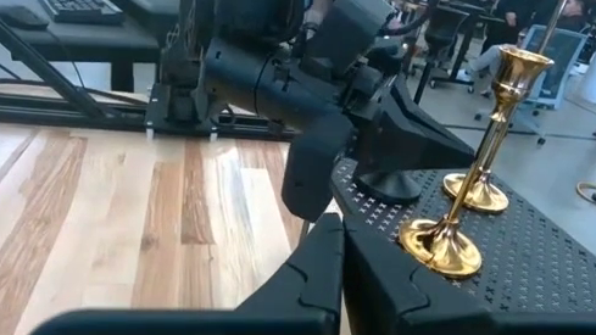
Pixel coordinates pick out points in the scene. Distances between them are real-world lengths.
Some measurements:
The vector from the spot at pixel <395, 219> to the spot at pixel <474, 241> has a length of 7 centimeters.
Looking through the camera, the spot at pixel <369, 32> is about 24 centimeters away.
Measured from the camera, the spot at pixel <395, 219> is 34 centimeters away.
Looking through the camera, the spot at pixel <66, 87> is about 61 centimeters away.
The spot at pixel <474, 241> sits 33 centimeters from the camera.
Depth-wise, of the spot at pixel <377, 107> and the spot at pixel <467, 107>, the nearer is the spot at pixel <377, 107>.
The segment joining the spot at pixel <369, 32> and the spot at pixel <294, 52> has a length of 5 centimeters.
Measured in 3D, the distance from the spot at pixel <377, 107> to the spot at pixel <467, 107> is 412 centimeters.
